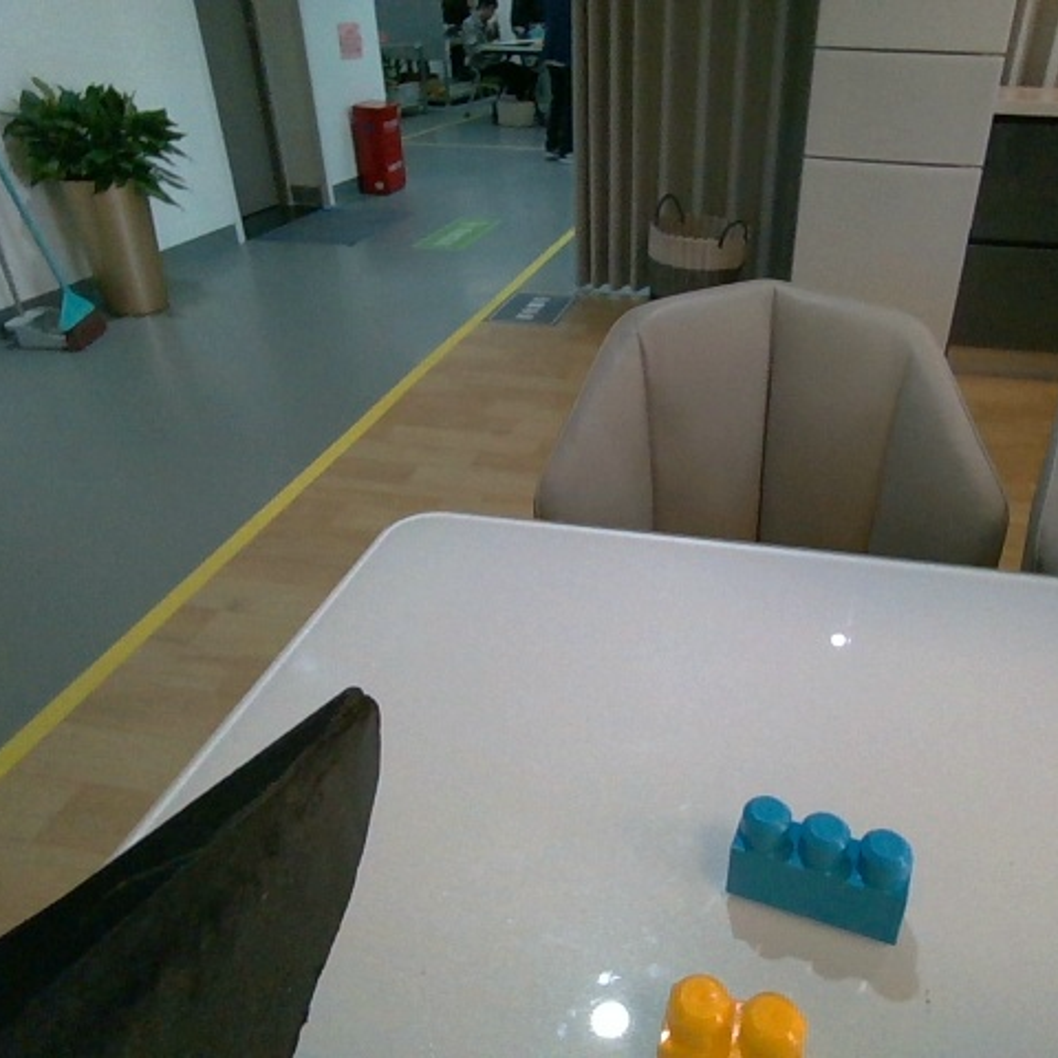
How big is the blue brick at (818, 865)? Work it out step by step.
True size: about 9.1 cm
Edge pixels: (732, 841), (906, 891)
Size in pixels = sqrt((906 - 732)^2 + (891 - 841)^2) = 181 px
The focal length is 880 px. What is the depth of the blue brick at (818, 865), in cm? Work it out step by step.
Distance from the camera = focal length * true size / size in pixels = 880 * 9.1 / 181 = 44.2 cm
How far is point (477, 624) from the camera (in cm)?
71.0
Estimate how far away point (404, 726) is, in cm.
60.5
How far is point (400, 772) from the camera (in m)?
0.565
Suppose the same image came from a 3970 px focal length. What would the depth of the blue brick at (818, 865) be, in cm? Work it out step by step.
Distance from the camera = focal length * true size / size in pixels = 3970 * 9.1 / 181 = 199.6 cm
